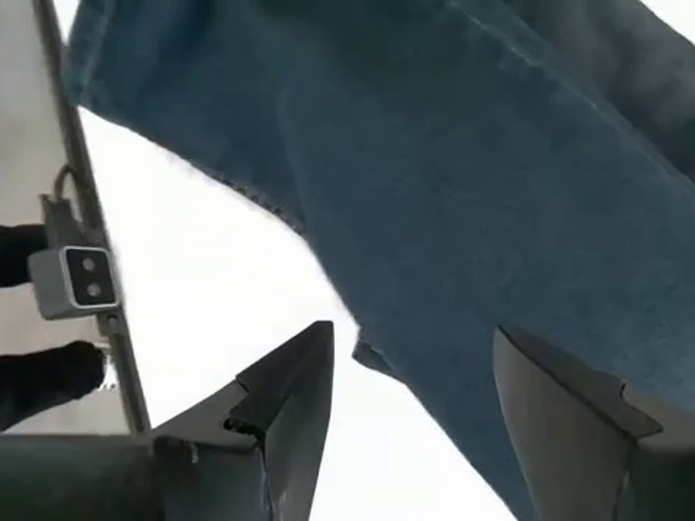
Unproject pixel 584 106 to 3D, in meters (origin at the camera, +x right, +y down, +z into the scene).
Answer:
(0.140, -0.091, 0.270)

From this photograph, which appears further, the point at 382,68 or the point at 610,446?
the point at 382,68

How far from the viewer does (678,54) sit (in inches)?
11.18

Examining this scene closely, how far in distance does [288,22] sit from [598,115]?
20.3cm

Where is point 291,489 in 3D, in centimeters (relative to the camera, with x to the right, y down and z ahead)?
(-0.9, 3.5, 7.2)

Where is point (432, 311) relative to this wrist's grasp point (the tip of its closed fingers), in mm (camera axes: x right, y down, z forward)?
(38, 13, 180)

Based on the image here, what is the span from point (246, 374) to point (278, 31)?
0.289 metres

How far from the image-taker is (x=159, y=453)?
3.6 centimetres

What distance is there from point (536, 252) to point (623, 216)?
0.175 feet

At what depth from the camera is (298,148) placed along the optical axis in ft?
1.022

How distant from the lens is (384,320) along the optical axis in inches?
11.75

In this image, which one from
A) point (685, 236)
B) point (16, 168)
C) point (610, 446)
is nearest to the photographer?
point (610, 446)

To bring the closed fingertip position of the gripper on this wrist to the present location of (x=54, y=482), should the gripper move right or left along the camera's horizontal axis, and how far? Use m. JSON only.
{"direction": "left", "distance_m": 0.037}

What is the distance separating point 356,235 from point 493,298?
93 mm

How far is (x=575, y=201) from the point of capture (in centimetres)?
27.2

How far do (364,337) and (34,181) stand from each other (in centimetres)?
132.0

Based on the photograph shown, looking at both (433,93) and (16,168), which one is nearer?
(433,93)

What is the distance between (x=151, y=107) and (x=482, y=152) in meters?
0.231

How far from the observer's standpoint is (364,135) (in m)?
0.297

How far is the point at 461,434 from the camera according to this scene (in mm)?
286

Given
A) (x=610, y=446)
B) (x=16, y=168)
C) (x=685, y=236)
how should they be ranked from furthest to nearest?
(x=16, y=168) → (x=685, y=236) → (x=610, y=446)

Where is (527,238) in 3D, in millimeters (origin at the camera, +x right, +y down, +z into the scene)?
(109, -14, 278)

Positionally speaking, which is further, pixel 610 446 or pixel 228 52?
pixel 228 52

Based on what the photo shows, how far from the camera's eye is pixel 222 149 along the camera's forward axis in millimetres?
332

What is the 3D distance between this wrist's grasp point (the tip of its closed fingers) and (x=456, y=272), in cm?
18.5

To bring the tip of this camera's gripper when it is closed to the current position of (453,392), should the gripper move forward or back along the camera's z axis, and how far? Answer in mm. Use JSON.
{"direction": "forward", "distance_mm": 177}

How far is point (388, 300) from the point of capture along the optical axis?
0.974ft
